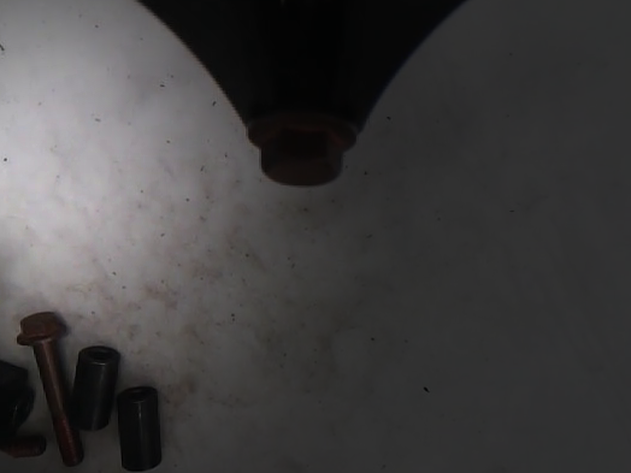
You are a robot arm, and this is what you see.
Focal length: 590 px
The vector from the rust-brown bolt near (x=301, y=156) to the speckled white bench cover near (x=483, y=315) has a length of 17.5 centimetres.
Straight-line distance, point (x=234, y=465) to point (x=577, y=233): 18.5 centimetres.
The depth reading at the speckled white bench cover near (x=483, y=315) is 25.7 centimetres.
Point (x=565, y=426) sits 26.3 centimetres from the camera.
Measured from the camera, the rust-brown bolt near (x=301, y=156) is 10.6 centimetres away.
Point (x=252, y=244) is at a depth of 25.9 centimetres.
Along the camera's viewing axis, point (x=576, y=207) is 24.7 centimetres out.
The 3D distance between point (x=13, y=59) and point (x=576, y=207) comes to 24.1 centimetres.
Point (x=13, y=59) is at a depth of 25.4 centimetres.
